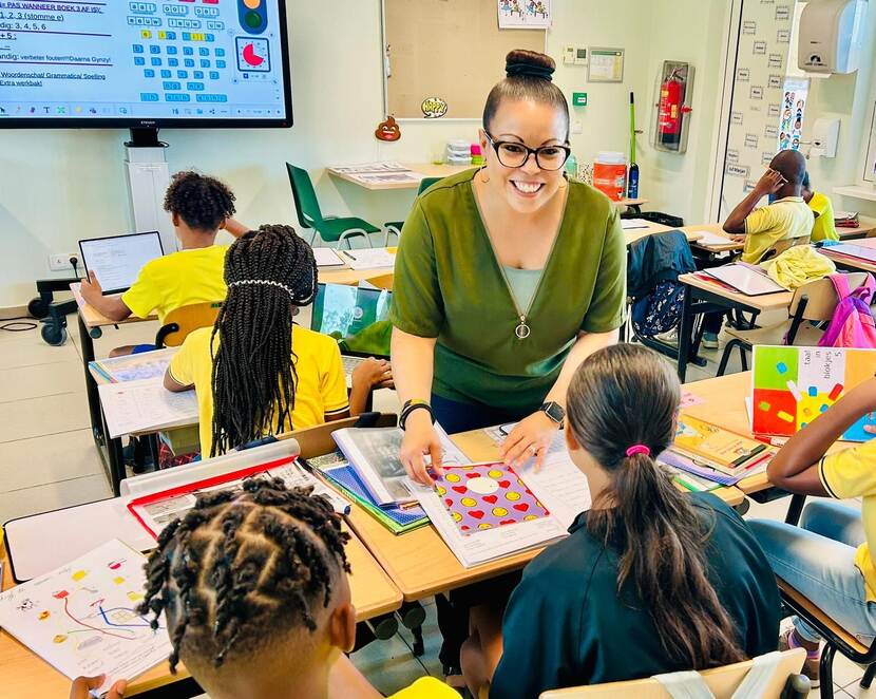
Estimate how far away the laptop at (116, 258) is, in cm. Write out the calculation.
Endpoints: (80, 253), (164, 253)
Real size ~ 37.5 cm
Apparent size = 164 - 80 = 84 px
Focal length ~ 750 px
Depth = focal length * real size / apparent size = 750 * 37.5 / 84 = 334.8 cm
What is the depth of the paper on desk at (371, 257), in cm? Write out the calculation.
Endpoints: (344, 260), (395, 257)
Real size ~ 25.4 cm
Apparent size = sqrt((395 - 344)**2 + (260 - 257)**2) = 51 px
Depth = focal length * real size / apparent size = 750 * 25.4 / 51 = 373.5 cm
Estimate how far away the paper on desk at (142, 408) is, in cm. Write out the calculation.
Endpoints: (102, 413), (195, 399)
Real size ~ 26.7 cm
Apparent size = sqrt((195 - 102)**2 + (413 - 399)**2) = 94 px
Depth = focal length * real size / apparent size = 750 * 26.7 / 94 = 213.0 cm
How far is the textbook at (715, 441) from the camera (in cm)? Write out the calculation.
Endpoints: (676, 427), (768, 461)
Real size ~ 23.8 cm
Apparent size = sqrt((768 - 676)**2 + (461 - 427)**2) = 98 px
Depth = focal length * real size / apparent size = 750 * 23.8 / 98 = 182.1 cm
